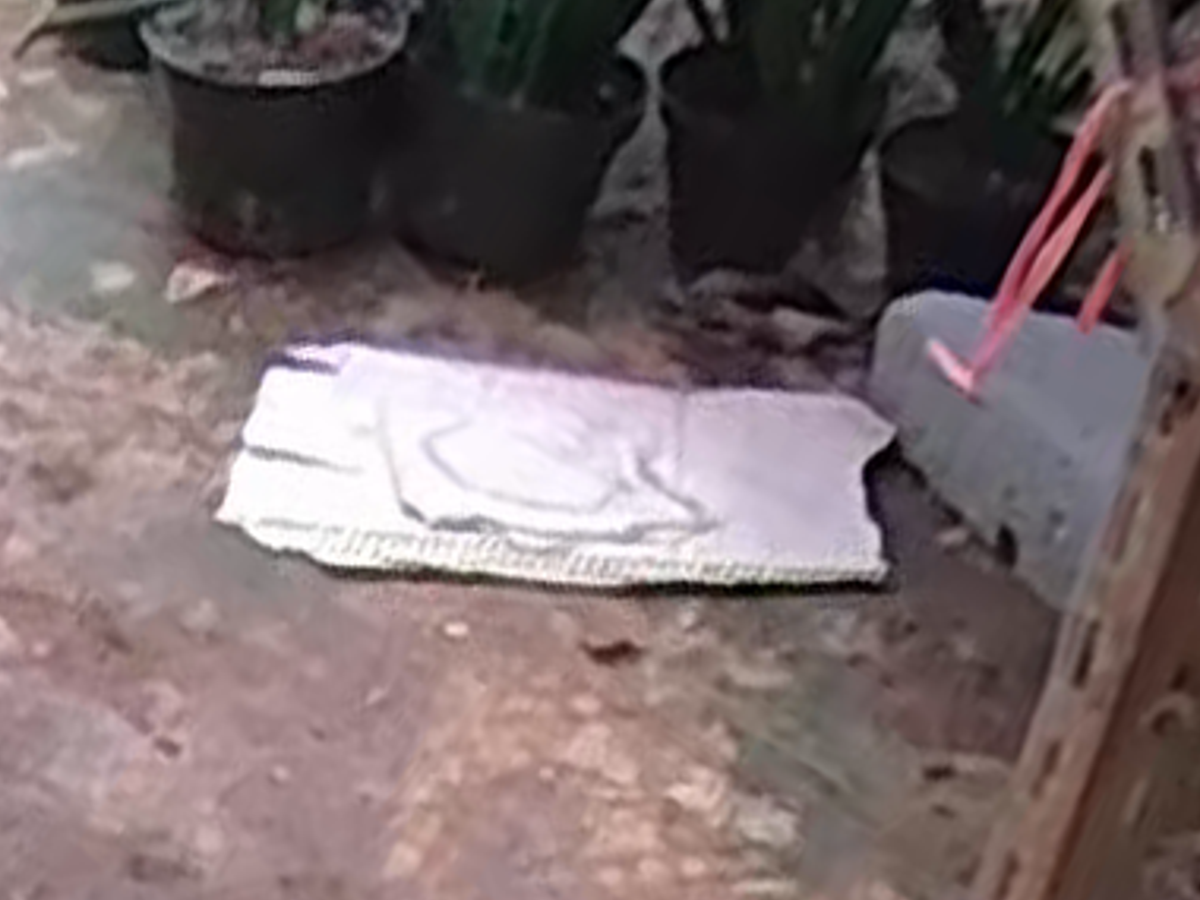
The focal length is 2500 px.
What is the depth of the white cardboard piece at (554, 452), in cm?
120.0
